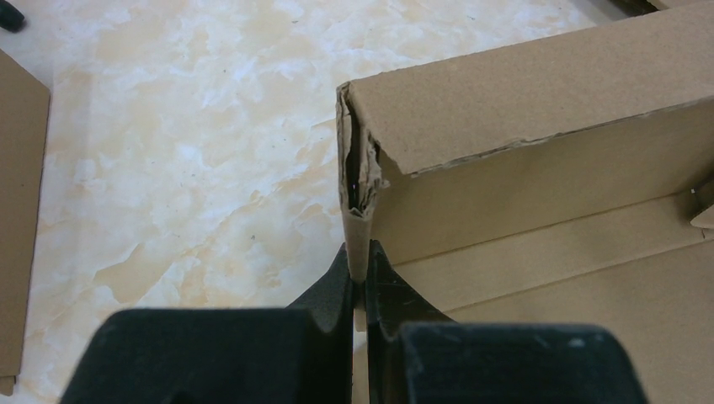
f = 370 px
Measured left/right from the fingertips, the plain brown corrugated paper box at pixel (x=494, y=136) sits 4 centimeters to the right.
